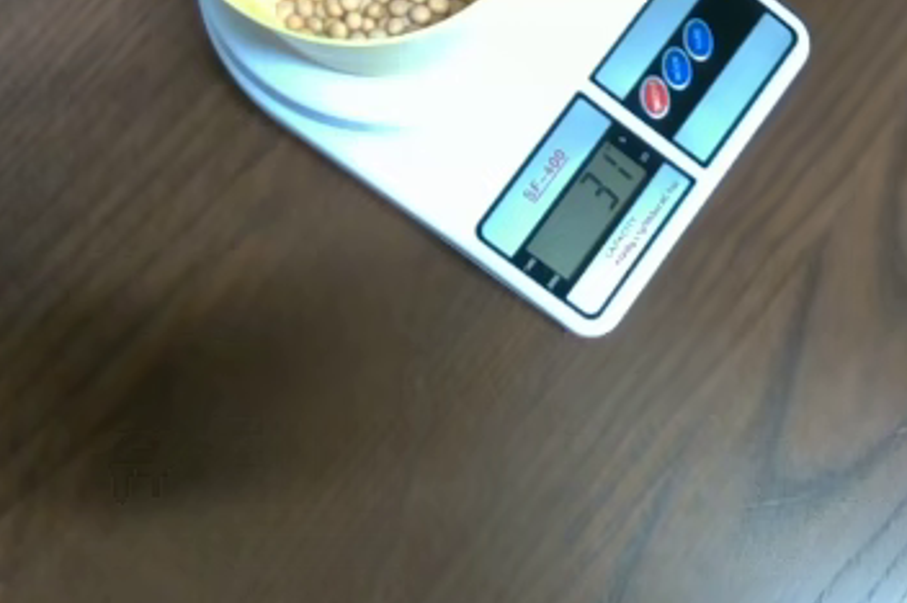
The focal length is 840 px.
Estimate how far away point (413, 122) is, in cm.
30.3
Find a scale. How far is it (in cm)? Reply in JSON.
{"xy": [555, 143], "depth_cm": 31.0}
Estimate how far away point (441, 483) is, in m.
0.315
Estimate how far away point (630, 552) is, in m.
0.314
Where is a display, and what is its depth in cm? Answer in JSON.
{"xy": [596, 199], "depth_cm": 31.1}
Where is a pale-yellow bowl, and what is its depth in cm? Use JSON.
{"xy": [423, 45], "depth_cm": 26.1}
